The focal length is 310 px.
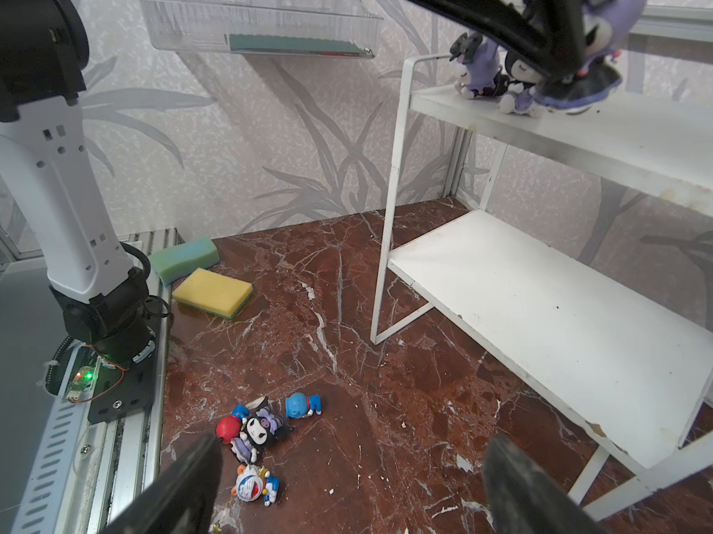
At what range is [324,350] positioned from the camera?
47.9 cm

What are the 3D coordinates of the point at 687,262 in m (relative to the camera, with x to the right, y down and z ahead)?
(0.492, -0.006, 0.475)

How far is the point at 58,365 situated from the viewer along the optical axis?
43.1 centimetres

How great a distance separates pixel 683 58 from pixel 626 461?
51.4cm

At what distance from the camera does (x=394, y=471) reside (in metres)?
0.361

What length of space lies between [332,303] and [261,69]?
17.34 inches

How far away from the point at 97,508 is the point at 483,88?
53.9 centimetres

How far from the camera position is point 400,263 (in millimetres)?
380

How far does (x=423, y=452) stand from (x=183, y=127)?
2.182 ft

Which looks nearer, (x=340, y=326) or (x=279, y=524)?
(x=279, y=524)

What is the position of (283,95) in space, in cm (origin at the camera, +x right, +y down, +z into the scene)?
(-15.1, -32.6, 63.1)

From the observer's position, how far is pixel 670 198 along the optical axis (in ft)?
0.545

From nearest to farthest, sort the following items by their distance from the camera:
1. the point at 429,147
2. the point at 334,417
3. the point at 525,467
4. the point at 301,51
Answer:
1. the point at 525,467
2. the point at 334,417
3. the point at 301,51
4. the point at 429,147

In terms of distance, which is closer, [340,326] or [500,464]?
[500,464]

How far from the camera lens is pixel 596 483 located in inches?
14.32

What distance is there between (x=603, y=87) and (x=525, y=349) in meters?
0.227

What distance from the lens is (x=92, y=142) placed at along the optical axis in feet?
1.829

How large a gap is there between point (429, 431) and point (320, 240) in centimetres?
42.4

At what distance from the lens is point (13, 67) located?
0.662ft

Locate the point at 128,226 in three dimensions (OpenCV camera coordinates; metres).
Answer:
(-0.499, -0.083, 0.663)

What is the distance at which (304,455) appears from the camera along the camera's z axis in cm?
36.7

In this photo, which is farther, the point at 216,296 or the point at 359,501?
the point at 216,296

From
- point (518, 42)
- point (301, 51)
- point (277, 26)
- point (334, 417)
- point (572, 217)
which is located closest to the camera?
point (518, 42)
